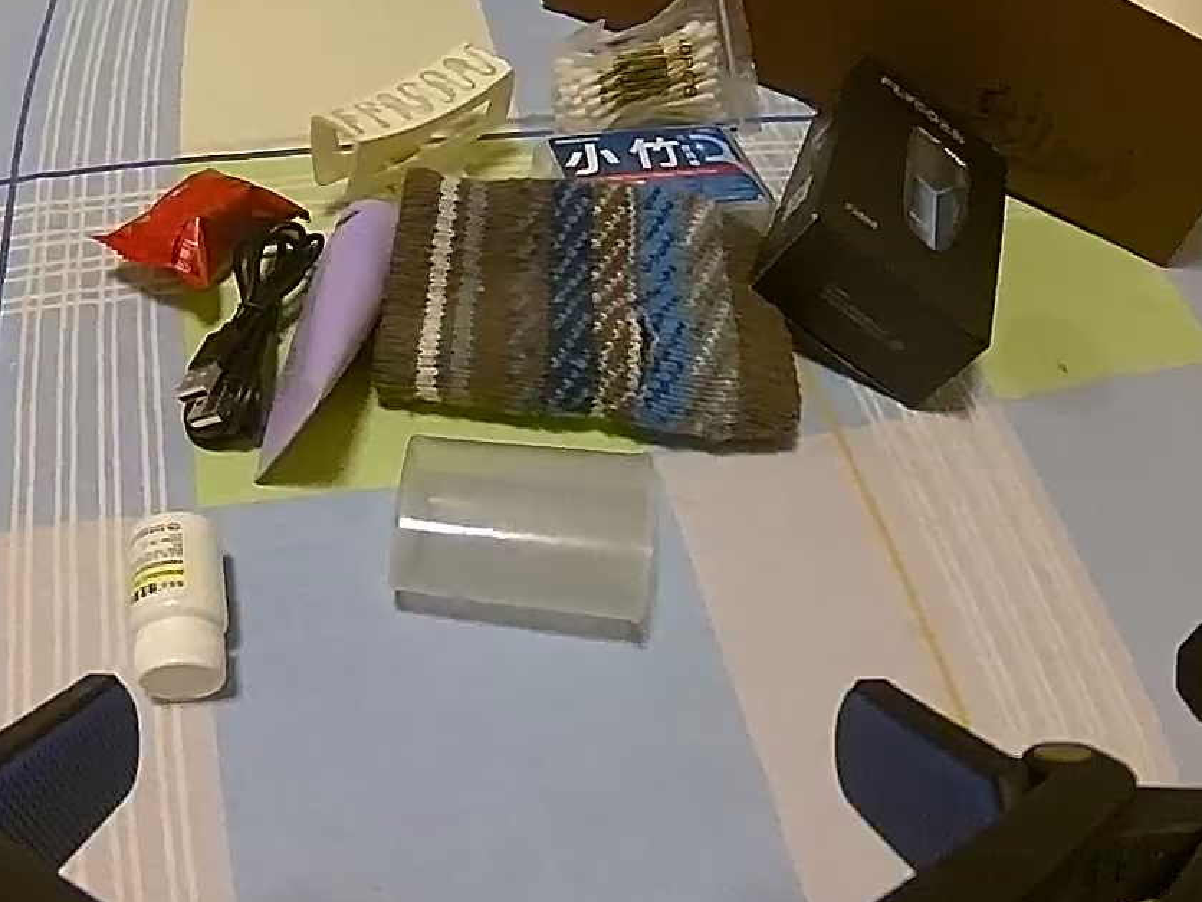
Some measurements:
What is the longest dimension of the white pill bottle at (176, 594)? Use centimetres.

5.3 centimetres end to end.

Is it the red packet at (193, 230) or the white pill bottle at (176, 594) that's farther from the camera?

The red packet is deeper.

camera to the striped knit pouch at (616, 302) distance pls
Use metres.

It's about 0.354 metres away.

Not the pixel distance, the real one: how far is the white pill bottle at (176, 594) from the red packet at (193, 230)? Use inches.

I'd say 5.7 inches.

